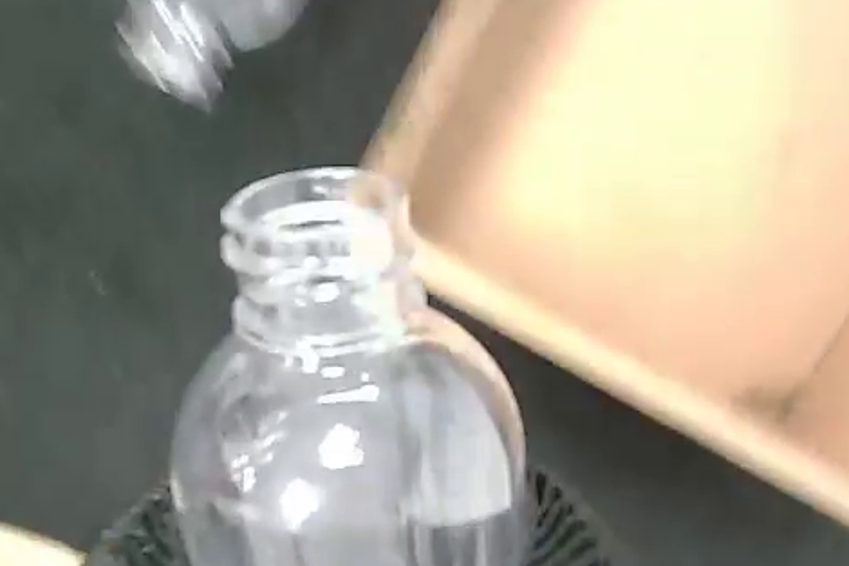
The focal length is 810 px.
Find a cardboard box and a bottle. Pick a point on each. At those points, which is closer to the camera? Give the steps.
Cardboard box: at (690, 169), depth ≈ 23.1 cm
Bottle: at (201, 2), depth ≈ 19.6 cm
Depths: 19.6 < 23.1
Closer: bottle
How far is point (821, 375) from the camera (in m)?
0.24
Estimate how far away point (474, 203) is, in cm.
22.2
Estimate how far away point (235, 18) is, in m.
0.20
